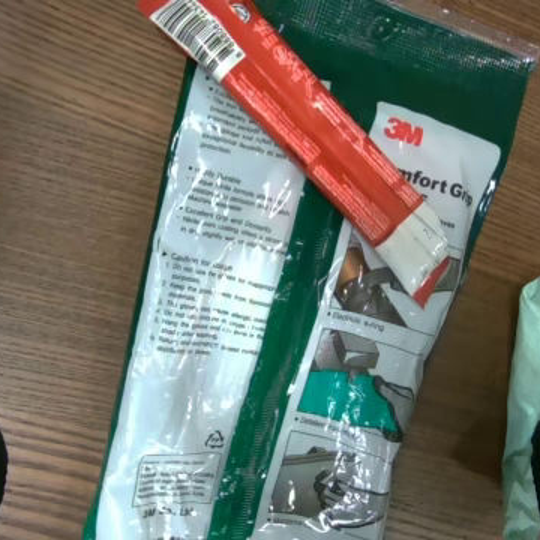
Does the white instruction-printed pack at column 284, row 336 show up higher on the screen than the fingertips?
Yes
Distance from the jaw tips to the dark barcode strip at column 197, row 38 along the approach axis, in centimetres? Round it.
~12 centimetres
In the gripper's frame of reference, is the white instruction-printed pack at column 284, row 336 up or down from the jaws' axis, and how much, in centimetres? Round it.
Down: 4 centimetres
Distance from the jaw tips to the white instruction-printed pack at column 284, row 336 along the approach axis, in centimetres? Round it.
~10 centimetres
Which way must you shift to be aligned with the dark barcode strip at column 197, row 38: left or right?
Left
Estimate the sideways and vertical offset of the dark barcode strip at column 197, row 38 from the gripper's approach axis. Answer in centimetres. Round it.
Left: 3 centimetres / up: 7 centimetres
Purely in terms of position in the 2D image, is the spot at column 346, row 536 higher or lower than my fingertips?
Lower
